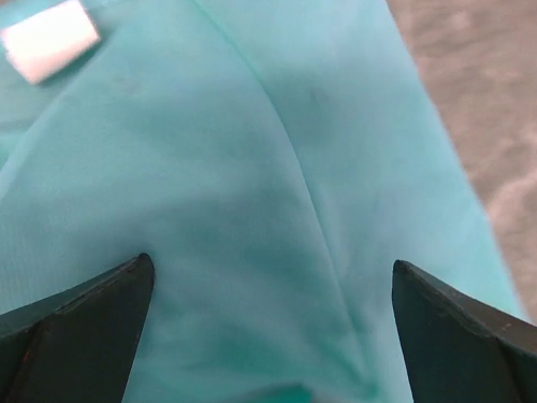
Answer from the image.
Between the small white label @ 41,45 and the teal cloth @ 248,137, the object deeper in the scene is the teal cloth.
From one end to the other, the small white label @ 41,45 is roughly 2.8 centimeters.
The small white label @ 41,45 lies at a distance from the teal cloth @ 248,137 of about 7.4 centimeters.
